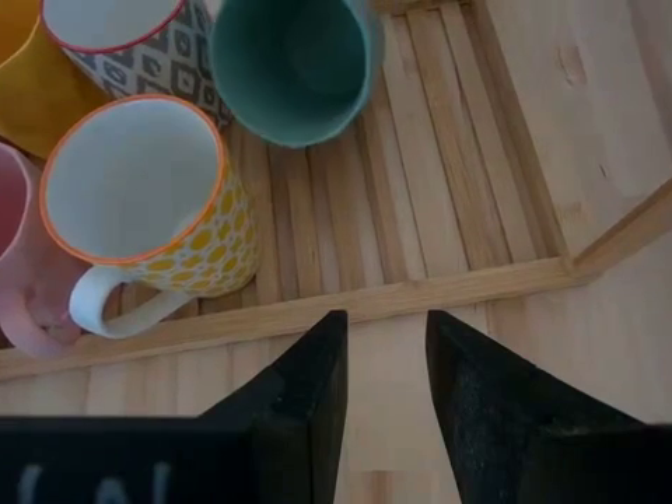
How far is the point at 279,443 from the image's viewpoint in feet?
0.144

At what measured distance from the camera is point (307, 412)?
60 millimetres

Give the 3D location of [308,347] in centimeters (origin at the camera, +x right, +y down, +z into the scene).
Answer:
(-0.5, 1.8, 8.3)

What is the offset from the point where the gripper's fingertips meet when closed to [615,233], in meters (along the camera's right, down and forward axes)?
(0.118, -0.029, 0.100)

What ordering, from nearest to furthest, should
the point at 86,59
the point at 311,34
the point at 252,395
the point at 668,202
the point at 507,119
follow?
1. the point at 252,395
2. the point at 668,202
3. the point at 86,59
4. the point at 311,34
5. the point at 507,119

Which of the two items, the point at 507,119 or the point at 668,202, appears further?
the point at 507,119

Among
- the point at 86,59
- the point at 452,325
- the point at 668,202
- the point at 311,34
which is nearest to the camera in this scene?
the point at 452,325

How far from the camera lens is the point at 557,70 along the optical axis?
329mm

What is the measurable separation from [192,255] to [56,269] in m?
0.090

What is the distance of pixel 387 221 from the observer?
0.301 meters

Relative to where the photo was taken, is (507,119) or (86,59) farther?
(507,119)

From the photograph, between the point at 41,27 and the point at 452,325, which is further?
the point at 41,27

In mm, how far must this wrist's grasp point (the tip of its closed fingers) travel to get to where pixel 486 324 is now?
183

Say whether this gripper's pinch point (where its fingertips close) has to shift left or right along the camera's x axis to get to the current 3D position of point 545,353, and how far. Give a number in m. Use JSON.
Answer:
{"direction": "right", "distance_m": 0.110}

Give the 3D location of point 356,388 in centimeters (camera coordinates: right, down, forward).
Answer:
(1.2, 8.1, 26.9)

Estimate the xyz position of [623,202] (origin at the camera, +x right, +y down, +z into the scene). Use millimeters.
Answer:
(189, -33, 289)

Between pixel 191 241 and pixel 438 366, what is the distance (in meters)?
0.133

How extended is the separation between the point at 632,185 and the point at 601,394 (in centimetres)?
14.0

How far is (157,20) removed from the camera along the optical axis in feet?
0.777

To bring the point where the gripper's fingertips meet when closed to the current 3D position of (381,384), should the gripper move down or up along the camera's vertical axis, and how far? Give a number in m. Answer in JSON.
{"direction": "down", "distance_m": 0.058}

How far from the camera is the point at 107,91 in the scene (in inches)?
10.64

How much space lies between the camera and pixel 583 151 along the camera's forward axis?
1.001ft

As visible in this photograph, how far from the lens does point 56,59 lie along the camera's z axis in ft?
0.868

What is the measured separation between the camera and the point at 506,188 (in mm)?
299

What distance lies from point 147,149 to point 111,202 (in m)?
0.031

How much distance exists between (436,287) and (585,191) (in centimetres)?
12.7

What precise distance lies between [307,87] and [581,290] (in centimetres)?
21.6
